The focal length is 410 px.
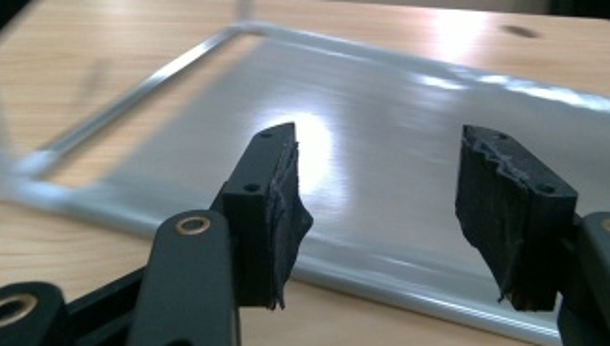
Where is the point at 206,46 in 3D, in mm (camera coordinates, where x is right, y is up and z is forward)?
(-83, 108, 351)

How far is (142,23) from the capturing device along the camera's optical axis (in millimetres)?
381

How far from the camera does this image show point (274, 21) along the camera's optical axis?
1.399 feet

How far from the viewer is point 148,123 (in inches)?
9.91

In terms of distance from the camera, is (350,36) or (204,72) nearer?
(204,72)

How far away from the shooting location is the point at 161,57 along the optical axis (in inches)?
12.88

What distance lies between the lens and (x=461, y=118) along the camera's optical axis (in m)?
0.300

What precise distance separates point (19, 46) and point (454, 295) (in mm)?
344

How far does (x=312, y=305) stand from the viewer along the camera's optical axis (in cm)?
16.3

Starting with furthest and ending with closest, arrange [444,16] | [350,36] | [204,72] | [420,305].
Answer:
[444,16] > [350,36] > [204,72] > [420,305]

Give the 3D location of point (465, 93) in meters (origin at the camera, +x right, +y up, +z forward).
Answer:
(0.137, 0.067, 0.336)

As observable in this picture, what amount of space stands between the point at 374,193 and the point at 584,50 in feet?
1.438

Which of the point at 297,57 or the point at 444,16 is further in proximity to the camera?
the point at 444,16

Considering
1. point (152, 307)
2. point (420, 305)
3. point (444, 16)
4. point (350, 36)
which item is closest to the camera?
point (152, 307)

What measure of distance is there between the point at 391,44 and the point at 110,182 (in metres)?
0.306

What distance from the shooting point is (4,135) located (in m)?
0.226

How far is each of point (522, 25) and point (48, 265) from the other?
0.595 metres

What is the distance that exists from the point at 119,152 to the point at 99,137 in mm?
20

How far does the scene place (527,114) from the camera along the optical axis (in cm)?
31.6

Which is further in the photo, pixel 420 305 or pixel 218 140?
pixel 218 140

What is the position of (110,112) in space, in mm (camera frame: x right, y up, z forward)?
(-117, 37, 255)

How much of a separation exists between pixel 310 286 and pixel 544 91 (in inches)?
12.17

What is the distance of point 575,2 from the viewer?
49.43 inches
